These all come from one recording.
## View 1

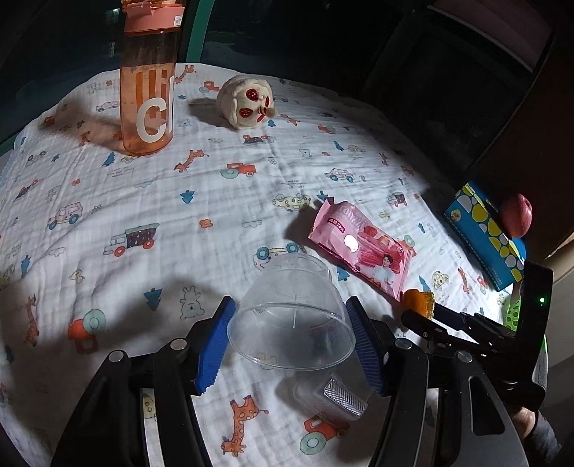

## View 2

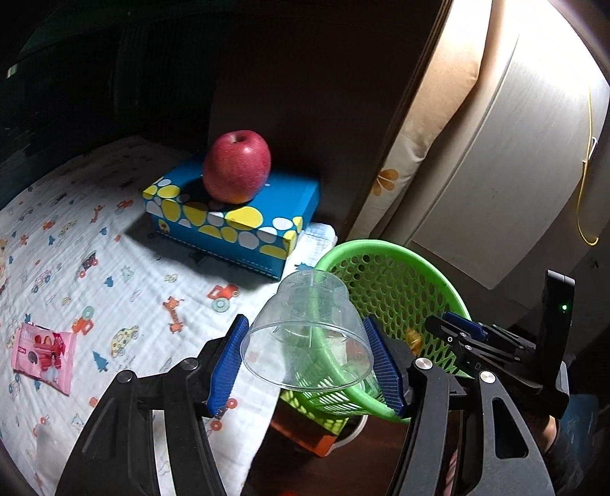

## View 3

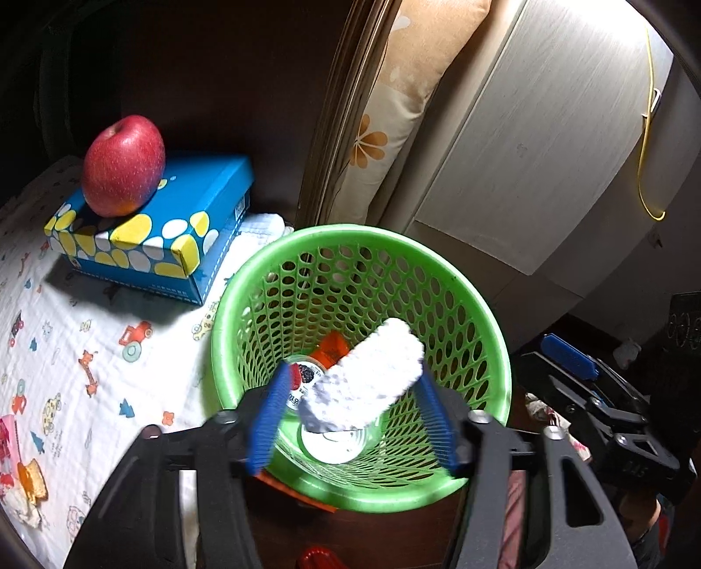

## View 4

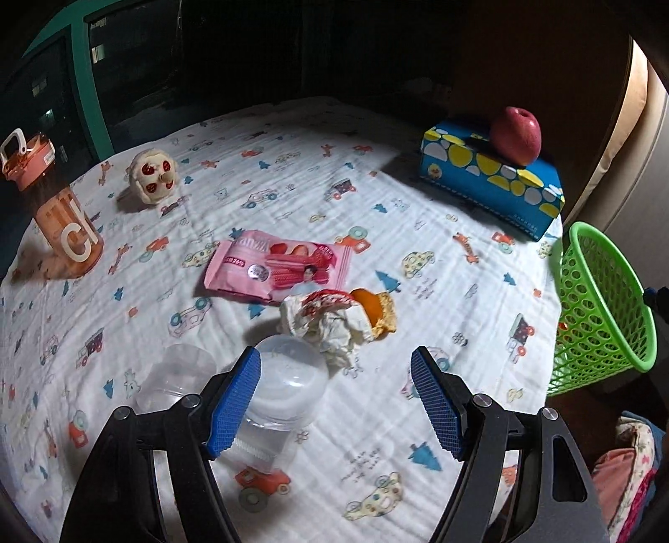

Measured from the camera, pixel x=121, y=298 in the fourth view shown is 218 millimeters away.
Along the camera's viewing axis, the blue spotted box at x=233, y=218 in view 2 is 255 millimeters out.
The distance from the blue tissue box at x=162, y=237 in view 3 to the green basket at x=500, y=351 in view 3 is 319 millimeters.
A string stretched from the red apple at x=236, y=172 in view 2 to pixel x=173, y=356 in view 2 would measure 211 millimeters.
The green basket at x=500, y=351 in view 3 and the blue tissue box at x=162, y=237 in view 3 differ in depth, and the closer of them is the blue tissue box.
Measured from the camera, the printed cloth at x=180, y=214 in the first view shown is 203 millimeters away.
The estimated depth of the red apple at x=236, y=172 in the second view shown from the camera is 230 millimeters.
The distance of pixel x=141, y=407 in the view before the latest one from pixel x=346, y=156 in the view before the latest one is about 607 millimeters.
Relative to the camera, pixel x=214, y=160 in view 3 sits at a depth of 233 millimeters.
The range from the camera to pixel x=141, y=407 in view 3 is 162 millimeters.
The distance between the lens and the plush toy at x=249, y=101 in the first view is 279 millimeters.
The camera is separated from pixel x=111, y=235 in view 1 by 165 millimeters.
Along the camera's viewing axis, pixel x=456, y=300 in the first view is 250 millimeters out.
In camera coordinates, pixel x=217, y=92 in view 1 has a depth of 388 millimeters.
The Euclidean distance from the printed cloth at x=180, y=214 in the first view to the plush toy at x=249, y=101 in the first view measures 193 millimeters.
